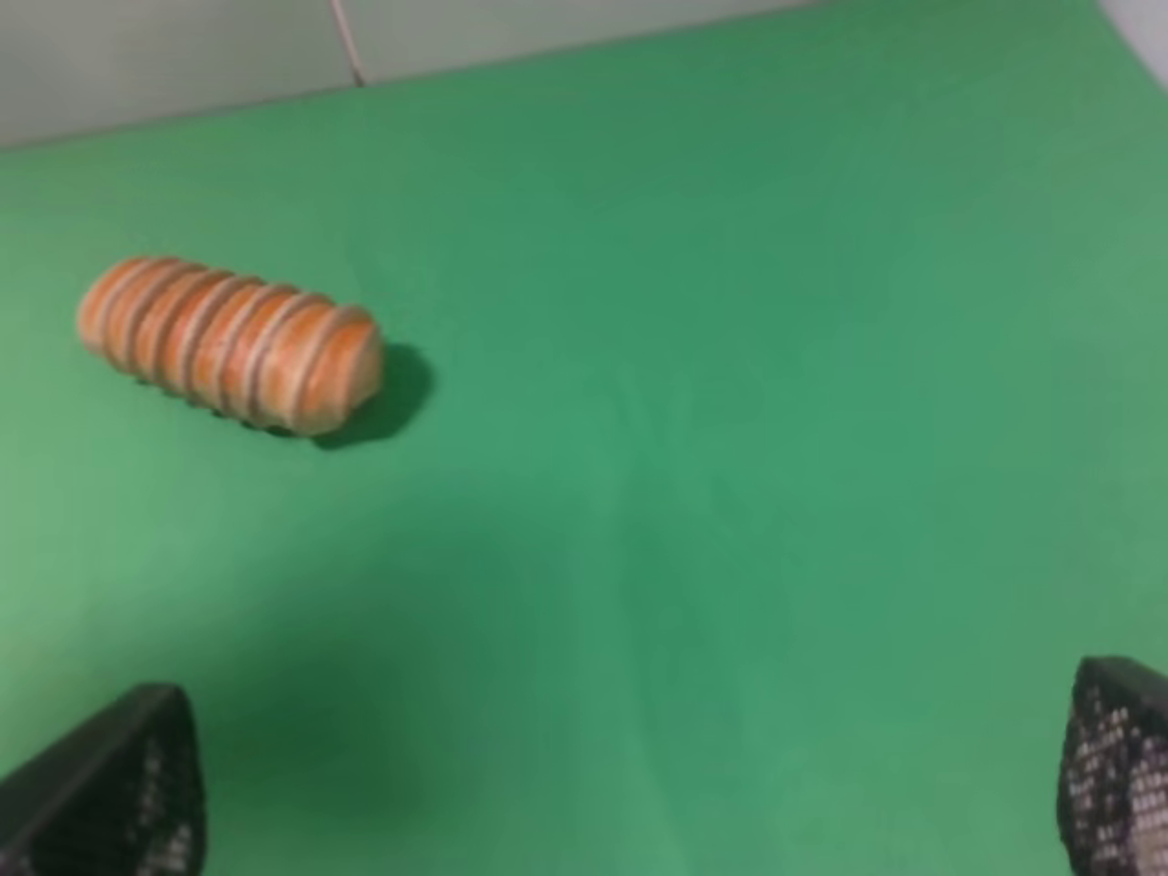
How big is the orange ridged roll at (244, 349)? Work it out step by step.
True size ~ 13.9 cm
Opposite edges: (78, 310), (381, 381)
Size in pixels = sqrt((381 - 78)**2 + (381 - 310)**2) = 311 px
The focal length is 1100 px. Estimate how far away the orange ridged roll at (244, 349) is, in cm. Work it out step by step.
Depth = focal length * true size / size in pixels = 1100 * 13.9 / 311 = 49.2 cm
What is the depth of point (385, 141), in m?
0.598
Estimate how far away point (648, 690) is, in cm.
37.3
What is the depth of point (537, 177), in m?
0.563
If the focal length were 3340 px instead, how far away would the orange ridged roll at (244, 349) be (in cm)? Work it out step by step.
Depth = focal length * true size / size in pixels = 3340 * 13.9 / 311 = 149.3 cm
